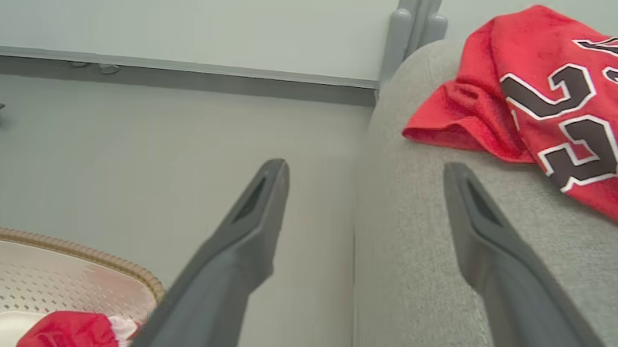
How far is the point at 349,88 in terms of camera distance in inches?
34.63

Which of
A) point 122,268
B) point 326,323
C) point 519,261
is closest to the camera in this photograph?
point 519,261

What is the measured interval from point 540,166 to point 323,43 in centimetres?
55.8

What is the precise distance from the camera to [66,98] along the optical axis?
0.796m

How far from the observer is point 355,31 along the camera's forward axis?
0.705m

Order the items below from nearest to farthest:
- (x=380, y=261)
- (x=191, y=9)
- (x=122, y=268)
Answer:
(x=380, y=261) → (x=122, y=268) → (x=191, y=9)

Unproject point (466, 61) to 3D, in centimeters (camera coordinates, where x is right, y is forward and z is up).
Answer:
(12.6, 29.4, 9.0)

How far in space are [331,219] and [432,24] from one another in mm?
396

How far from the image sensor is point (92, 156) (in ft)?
2.285

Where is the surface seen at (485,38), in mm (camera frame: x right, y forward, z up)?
(147, 302, 112)

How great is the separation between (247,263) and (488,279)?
0.051m

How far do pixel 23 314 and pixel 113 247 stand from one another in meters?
0.124

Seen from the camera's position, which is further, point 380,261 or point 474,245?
point 380,261

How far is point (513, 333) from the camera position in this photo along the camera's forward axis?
0.212 ft

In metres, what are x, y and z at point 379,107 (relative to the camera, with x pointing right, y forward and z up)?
(0.082, 0.441, 0.077)

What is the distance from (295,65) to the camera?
0.764m

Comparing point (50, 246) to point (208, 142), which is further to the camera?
point (208, 142)

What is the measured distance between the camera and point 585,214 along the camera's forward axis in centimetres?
21.4

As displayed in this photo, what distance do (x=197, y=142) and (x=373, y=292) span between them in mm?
512

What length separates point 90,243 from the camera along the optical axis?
23.15 inches

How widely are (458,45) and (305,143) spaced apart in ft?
1.335

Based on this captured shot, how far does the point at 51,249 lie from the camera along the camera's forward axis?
16.29 inches

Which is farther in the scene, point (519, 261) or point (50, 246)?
point (50, 246)
